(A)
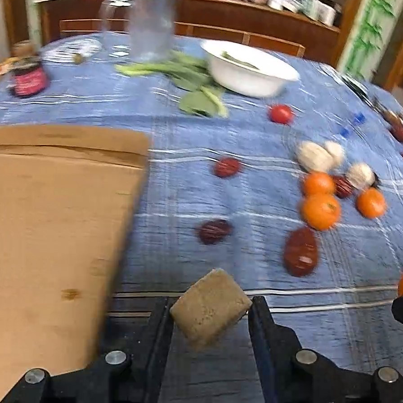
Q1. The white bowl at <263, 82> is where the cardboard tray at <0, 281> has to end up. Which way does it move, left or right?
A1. right

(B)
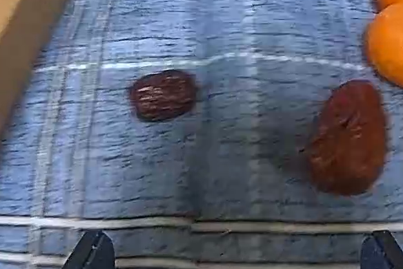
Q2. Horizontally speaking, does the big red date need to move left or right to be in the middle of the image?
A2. left

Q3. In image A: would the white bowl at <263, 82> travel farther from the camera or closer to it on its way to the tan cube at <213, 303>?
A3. closer

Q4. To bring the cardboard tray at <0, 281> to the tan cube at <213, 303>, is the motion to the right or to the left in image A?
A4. right

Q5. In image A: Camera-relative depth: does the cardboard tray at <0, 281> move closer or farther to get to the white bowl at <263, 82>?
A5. farther

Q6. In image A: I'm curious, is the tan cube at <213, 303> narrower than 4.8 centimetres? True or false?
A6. true

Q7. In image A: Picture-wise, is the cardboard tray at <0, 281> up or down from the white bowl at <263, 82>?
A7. down

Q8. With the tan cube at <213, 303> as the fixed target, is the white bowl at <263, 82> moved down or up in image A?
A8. down

